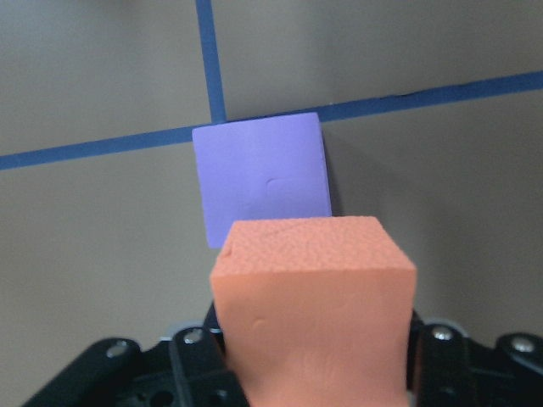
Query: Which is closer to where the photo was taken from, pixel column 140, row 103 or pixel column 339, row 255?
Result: Pixel column 339, row 255
